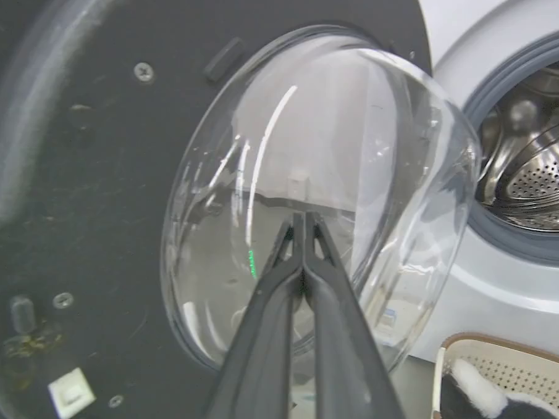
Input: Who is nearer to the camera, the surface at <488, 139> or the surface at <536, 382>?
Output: The surface at <536, 382> is the nearer one.
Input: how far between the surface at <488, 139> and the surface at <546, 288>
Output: About 39.4 centimeters, straight-line.
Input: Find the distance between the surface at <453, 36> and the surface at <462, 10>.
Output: Roughly 3.0 centimeters in a straight line.
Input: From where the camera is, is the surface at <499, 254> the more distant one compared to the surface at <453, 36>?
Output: yes
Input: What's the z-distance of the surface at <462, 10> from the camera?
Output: It's 33.0 centimeters away.
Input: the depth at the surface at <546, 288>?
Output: It's 43.8 centimeters away.
